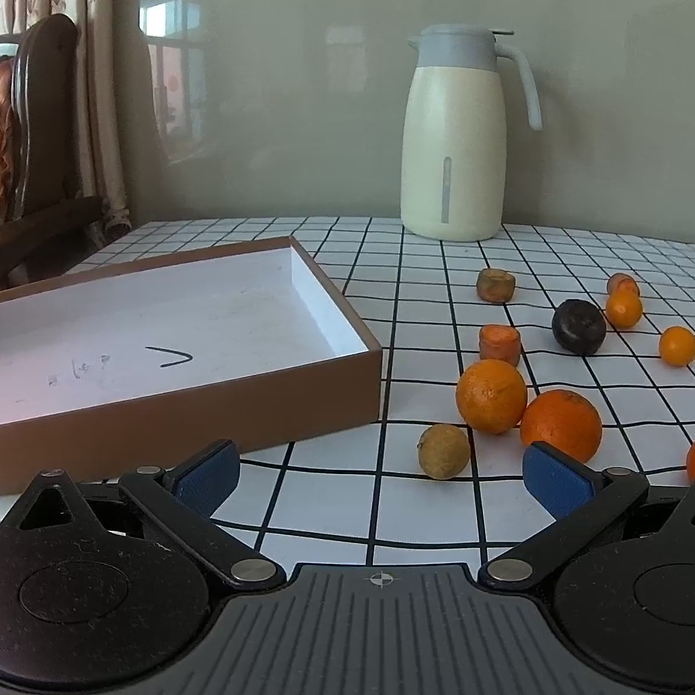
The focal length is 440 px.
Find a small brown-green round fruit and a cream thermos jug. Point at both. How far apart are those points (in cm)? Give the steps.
Small brown-green round fruit: pixel (442, 445), depth: about 19.3 cm
Cream thermos jug: pixel (455, 113), depth: about 44.7 cm
Difference in the image plane: about 31.1 cm
Depth difference = 44.7 - 19.3 = 25.4 cm
Straight-line distance = sqrt(difference in the image plane^2 + depth difference^2) = sqrt(31.1^2 + 25.4^2) = 40.2 cm
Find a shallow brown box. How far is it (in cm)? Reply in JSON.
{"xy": [97, 374], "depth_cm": 26.2}
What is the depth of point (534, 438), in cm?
19.7
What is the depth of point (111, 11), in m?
0.46
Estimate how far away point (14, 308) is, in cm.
29.2
